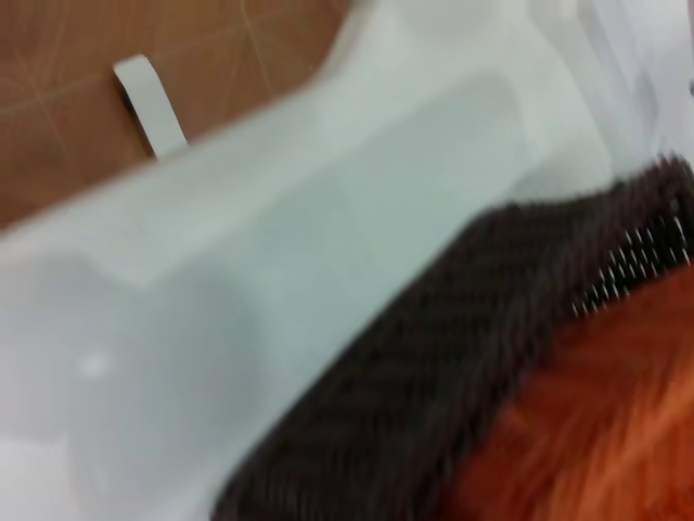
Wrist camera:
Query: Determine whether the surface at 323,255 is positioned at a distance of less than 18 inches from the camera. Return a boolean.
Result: True
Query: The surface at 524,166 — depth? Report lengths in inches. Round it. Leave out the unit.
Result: 16
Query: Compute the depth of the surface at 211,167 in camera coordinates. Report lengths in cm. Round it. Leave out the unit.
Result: 25
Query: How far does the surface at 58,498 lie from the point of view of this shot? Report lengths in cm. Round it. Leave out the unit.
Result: 22
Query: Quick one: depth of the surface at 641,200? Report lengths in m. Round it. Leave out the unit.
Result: 0.30
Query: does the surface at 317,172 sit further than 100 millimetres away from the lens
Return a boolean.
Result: True
